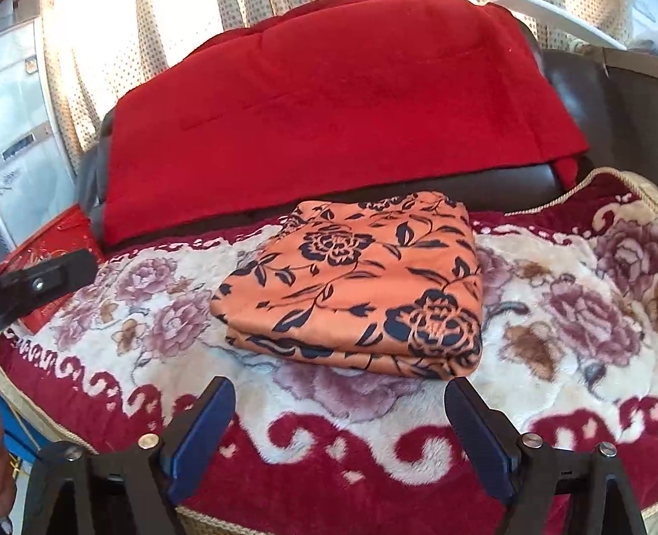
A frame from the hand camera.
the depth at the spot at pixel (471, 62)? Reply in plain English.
It's roughly 427 mm from the lens.
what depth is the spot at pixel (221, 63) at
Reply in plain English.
Estimated at 552 mm.
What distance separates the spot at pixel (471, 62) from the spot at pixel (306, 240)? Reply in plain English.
Best guess: 491 mm.
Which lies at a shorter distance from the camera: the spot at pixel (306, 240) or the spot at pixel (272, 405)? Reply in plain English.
The closer one is the spot at pixel (272, 405).
